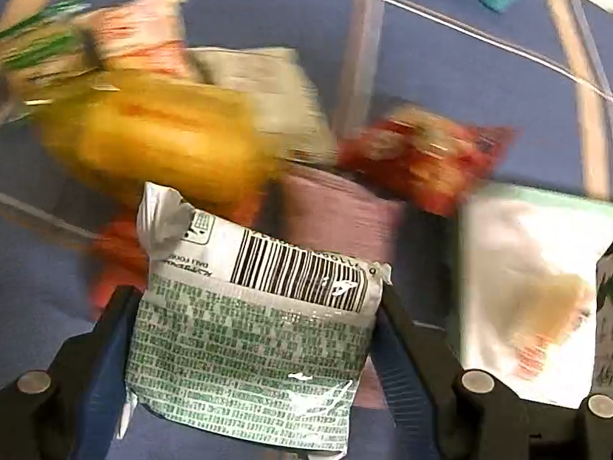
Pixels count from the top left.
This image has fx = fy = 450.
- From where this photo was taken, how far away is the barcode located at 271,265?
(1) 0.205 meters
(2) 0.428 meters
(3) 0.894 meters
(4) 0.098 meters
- (4) 0.098 meters
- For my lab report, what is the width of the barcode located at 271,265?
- 0.012 meters
